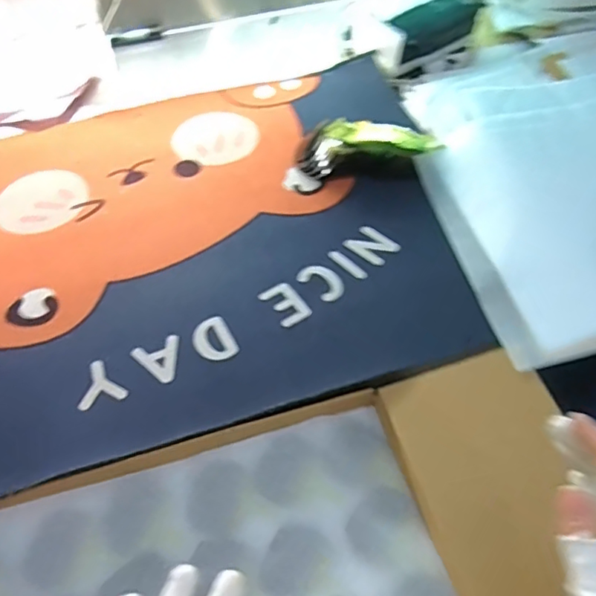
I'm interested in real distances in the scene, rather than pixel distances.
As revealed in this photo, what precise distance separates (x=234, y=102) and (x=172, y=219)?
192 millimetres

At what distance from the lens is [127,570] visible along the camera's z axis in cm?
42.9

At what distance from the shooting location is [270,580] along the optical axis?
422 mm

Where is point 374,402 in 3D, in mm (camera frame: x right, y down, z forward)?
(67, 91, 485)

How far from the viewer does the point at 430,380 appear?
1.565 ft

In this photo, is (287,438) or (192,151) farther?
(192,151)

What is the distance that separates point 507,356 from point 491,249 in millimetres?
111

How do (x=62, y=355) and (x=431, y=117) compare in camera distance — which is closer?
(x=62, y=355)

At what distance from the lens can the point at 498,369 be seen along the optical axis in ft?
1.553

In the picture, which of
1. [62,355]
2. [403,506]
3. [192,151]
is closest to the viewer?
[403,506]

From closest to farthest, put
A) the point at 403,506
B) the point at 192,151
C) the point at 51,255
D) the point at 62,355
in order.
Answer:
the point at 403,506 < the point at 62,355 < the point at 51,255 < the point at 192,151

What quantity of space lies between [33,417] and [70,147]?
329 millimetres

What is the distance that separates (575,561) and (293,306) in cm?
30.8

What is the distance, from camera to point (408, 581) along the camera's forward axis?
41.3cm

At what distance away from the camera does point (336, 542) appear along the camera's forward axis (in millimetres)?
433

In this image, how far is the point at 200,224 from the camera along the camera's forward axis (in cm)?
56.0

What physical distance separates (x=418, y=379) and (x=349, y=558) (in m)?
0.155

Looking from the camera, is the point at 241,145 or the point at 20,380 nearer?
the point at 20,380

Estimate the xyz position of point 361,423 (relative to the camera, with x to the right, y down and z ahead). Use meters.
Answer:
(0.055, 0.110, 0.482)

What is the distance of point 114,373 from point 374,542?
0.257m

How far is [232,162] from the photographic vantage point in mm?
621

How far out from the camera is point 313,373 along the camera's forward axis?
47.9 centimetres

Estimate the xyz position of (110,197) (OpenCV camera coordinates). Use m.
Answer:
(-0.201, -0.108, 0.592)
